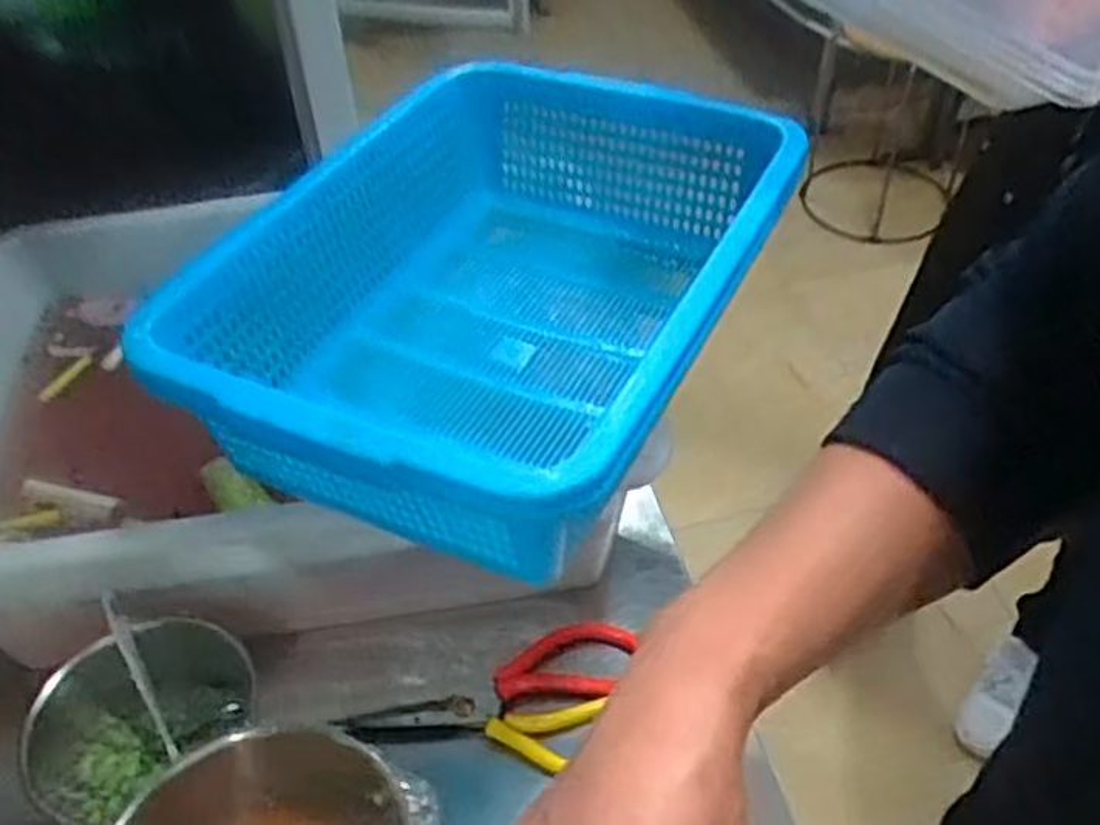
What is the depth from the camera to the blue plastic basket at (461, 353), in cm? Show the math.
Opposite edges: (577, 73), (318, 505)
True span parallel to the image plane ~ 31.8 cm
Span in the image = sqrt((577 - 318)**2 + (505 - 73)**2) = 504 px
Focal length ~ 990 px
Depth = focal length * true span / span in the image = 990 * 31.8 / 504 = 62.5 cm
